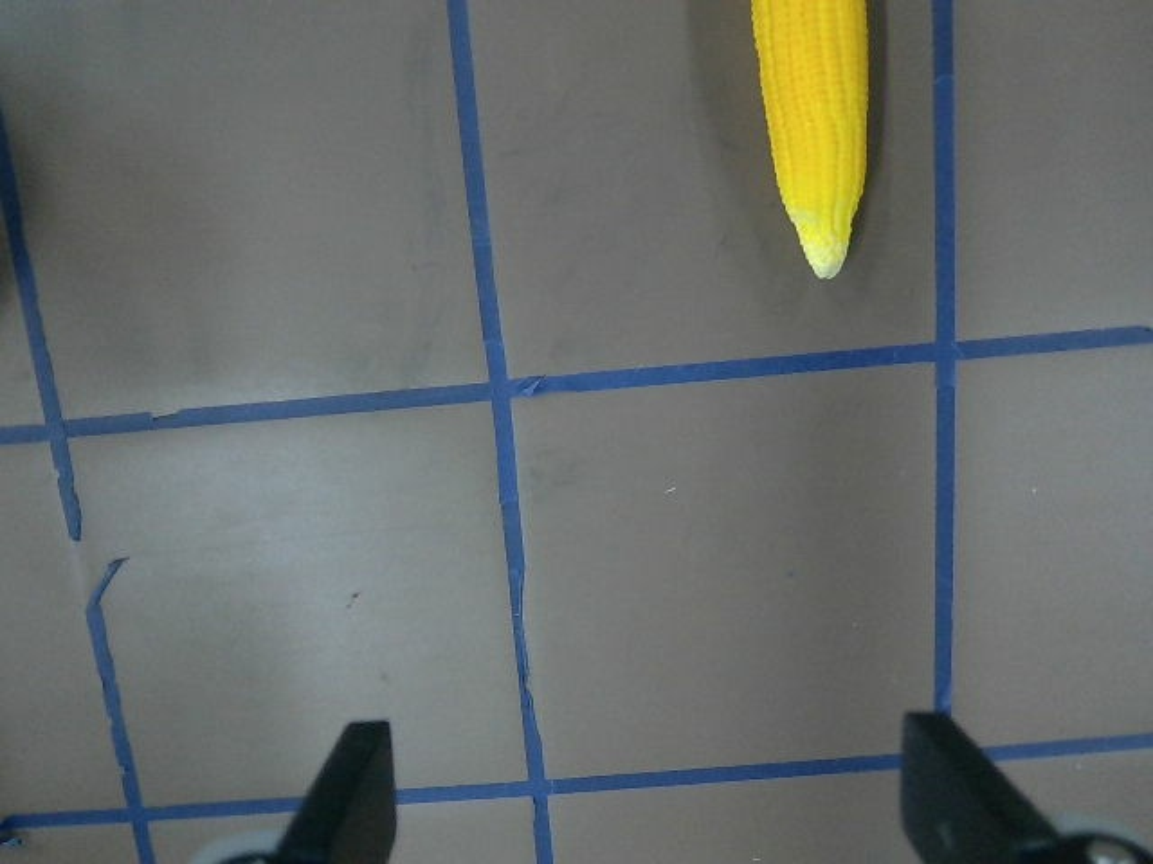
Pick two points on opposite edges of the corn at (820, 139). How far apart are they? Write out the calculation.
Physical span ~ 4.4 cm
Edges: (770, 139), (867, 139)
Span in the image = 867 - 770 = 97 px
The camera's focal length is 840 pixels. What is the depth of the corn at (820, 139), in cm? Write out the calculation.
Distance = focal length * physical span / span in the image = 840 * 4.4 / 97 = 38.1 cm
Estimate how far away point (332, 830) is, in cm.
11.2
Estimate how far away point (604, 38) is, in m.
0.41
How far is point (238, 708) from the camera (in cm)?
48.9
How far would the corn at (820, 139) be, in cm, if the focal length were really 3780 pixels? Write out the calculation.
Distance = focal length * physical span / span in the image = 3780 * 4.4 / 97 = 171.5 cm
